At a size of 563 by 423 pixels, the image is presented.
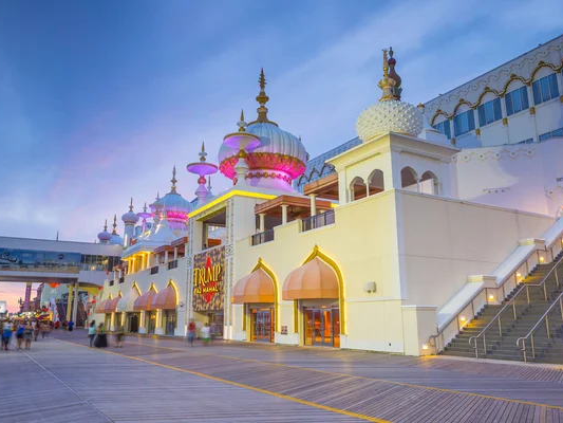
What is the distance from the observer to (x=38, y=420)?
20.0 feet

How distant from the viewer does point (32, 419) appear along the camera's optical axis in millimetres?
6164

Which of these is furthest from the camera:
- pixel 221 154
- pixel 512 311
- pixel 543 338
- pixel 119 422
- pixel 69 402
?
pixel 221 154

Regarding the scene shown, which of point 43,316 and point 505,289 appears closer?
point 505,289

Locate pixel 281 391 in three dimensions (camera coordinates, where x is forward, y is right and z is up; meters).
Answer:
(8.40, 0.00, -3.10)

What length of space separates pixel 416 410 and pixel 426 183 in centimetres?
2355

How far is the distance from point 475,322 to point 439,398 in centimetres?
963

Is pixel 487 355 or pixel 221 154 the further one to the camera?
pixel 221 154

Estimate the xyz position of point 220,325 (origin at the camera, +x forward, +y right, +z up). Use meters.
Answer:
(28.95, -3.65, -6.76)

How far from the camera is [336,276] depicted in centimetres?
1909

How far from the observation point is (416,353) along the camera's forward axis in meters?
15.0

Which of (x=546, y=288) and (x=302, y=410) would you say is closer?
(x=302, y=410)

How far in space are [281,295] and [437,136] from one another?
46.7 ft

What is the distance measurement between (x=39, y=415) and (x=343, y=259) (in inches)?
542

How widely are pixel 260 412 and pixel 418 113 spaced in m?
16.0

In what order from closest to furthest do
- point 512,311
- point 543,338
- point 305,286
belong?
point 543,338 → point 512,311 → point 305,286

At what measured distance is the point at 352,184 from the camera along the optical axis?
20659 mm

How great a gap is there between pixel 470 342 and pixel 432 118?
31.7 meters

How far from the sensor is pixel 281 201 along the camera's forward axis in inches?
956

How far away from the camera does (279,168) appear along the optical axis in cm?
3083

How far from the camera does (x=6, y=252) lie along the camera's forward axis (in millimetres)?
58155

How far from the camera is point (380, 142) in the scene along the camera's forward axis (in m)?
18.8

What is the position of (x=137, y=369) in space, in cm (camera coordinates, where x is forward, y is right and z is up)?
(1209, -359, -395)
